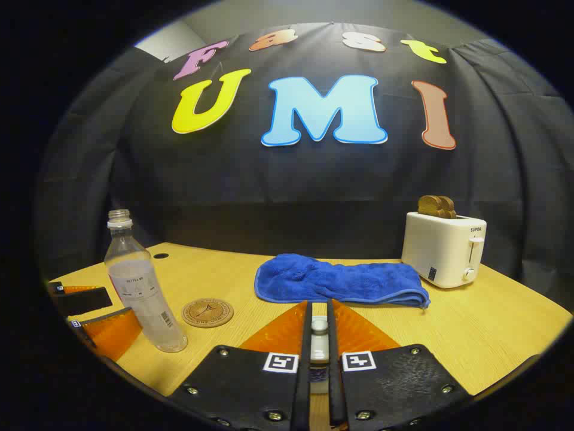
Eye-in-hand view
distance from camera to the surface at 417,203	18.6 inches
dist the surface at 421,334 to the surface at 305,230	17.0 inches
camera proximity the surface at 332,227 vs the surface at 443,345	the surface at 443,345
